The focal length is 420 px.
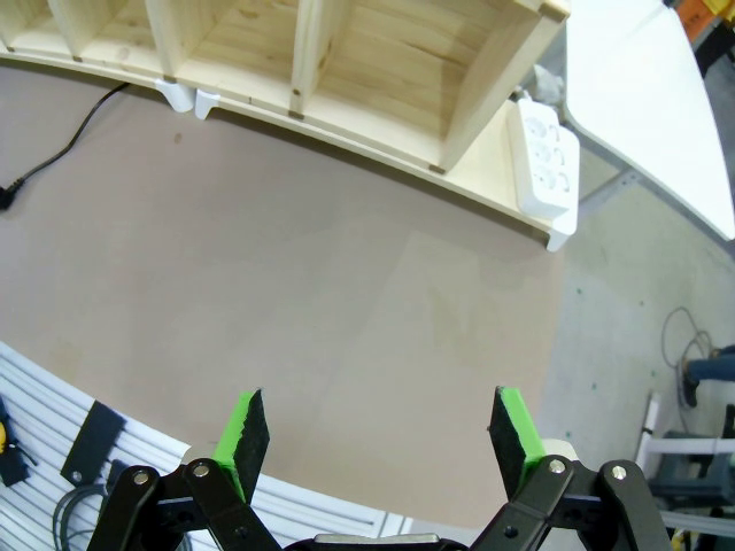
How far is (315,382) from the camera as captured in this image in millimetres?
475

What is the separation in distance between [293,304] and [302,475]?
20.3 cm

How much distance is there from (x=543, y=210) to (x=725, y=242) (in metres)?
2.747

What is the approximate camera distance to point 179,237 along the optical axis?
485 millimetres

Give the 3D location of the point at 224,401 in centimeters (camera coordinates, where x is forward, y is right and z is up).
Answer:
(44.7, -16.4, -13.3)

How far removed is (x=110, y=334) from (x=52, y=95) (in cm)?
42.7

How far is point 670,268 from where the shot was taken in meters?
1.859

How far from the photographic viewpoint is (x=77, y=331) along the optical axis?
0.425 meters

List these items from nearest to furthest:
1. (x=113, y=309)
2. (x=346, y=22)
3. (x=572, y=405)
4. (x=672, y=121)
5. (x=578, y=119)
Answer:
(x=113, y=309), (x=346, y=22), (x=578, y=119), (x=672, y=121), (x=572, y=405)

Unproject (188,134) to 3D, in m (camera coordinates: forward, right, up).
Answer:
(0.522, -0.250, 0.210)

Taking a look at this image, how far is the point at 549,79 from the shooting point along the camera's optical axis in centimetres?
125.7

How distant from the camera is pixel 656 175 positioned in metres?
0.724

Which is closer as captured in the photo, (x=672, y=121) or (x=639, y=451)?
(x=672, y=121)

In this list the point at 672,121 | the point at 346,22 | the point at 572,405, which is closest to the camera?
the point at 346,22

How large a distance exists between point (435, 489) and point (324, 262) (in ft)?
1.036

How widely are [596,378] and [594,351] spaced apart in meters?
0.115

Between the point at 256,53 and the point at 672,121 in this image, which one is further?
the point at 672,121

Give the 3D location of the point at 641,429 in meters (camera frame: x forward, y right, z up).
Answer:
(1.564, 1.267, -0.672)

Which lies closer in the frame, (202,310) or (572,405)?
(202,310)

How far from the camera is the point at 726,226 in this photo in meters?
0.761

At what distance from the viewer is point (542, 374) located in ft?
1.768

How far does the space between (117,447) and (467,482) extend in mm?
502

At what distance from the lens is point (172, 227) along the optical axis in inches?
19.11
